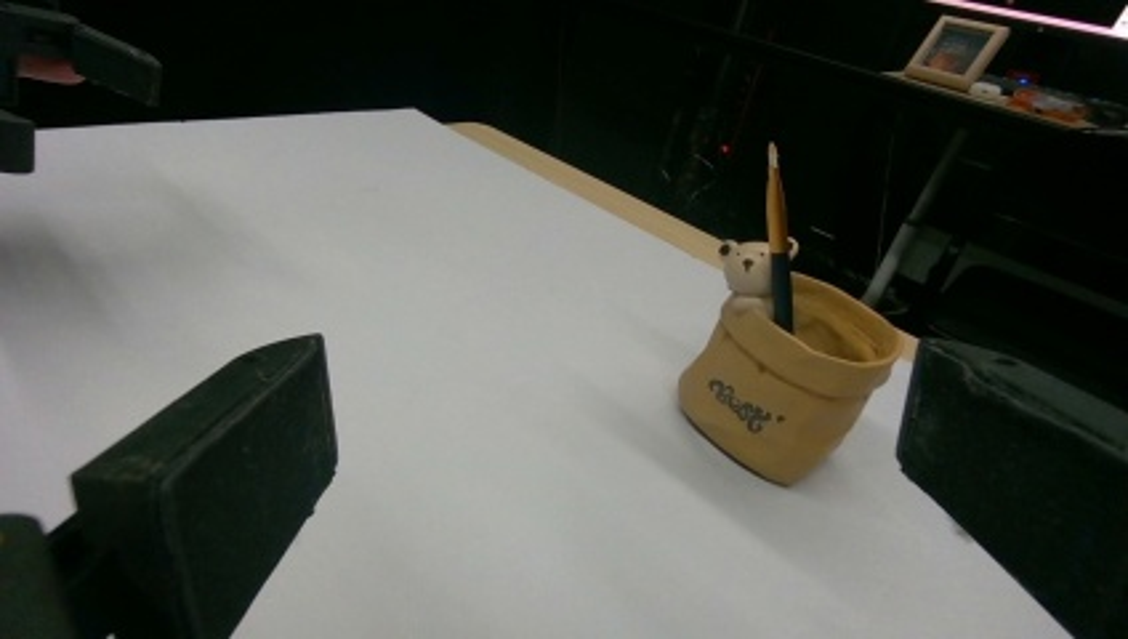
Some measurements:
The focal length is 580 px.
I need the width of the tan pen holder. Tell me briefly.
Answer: Just about 7.3 cm.
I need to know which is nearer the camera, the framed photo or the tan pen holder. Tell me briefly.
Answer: The tan pen holder is closer to the camera.
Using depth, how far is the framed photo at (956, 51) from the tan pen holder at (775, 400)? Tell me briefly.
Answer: approx 117.0 cm
